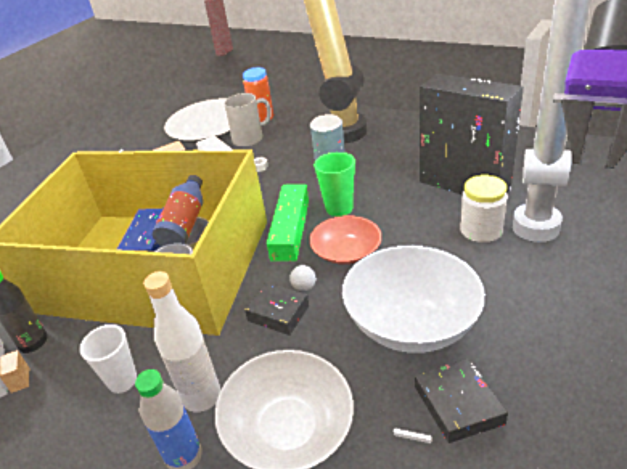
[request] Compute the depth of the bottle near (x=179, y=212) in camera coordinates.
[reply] Along the camera's viewing axis, the bottle near (x=179, y=212) is 903 millimetres out.
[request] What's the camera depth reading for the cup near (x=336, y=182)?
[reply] The scene depth at the cup near (x=336, y=182) is 1013 millimetres.
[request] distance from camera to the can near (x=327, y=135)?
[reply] The camera sees the can near (x=327, y=135) at a depth of 1118 millimetres.
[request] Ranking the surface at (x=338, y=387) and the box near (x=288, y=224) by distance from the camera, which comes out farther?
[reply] Between the surface at (x=338, y=387) and the box near (x=288, y=224), the greater distance from the camera belongs to the box near (x=288, y=224).
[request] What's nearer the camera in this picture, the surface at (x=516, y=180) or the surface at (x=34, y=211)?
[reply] Of the surface at (x=516, y=180) and the surface at (x=34, y=211), nearest the camera position is the surface at (x=34, y=211).
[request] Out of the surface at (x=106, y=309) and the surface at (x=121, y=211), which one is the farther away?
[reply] In this photo, of the surface at (x=106, y=309) and the surface at (x=121, y=211), the more distant one is the surface at (x=121, y=211).
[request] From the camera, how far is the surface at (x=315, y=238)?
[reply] The distance from the camera to the surface at (x=315, y=238) is 993 millimetres.
